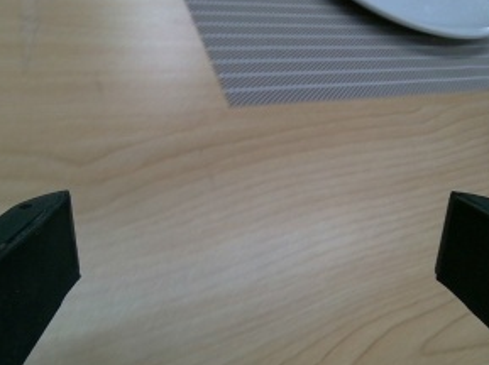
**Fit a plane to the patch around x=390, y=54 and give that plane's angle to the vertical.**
90°

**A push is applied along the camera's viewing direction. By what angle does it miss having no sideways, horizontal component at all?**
37°

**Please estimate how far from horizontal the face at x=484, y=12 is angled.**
23°

